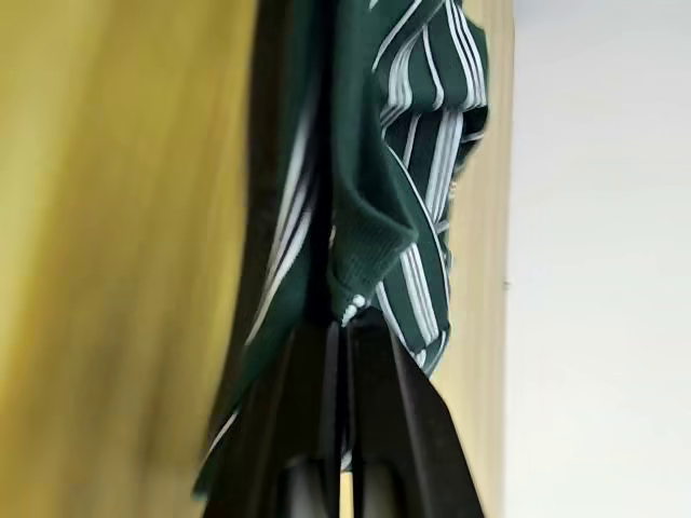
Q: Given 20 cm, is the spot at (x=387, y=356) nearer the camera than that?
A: yes
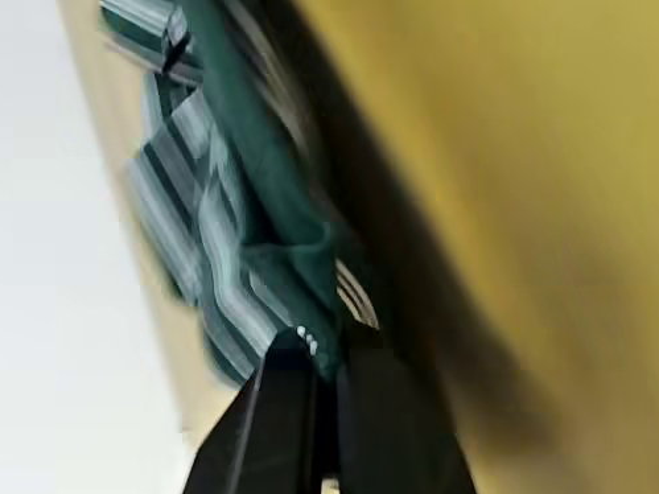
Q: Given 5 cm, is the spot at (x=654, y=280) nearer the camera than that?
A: no
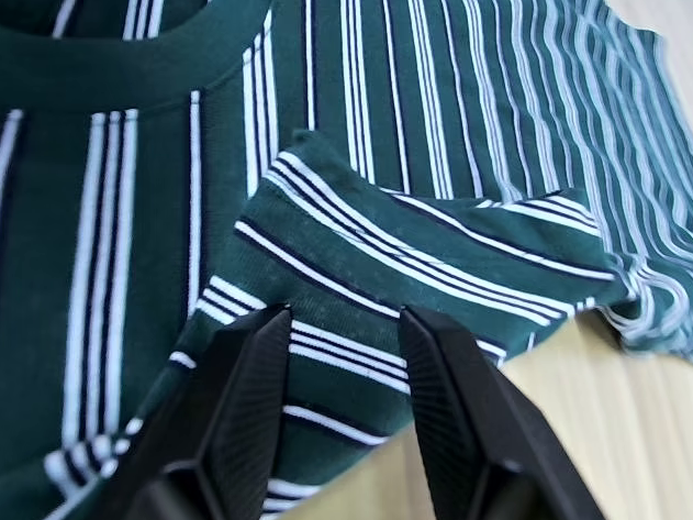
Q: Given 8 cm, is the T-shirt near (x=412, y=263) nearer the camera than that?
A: no
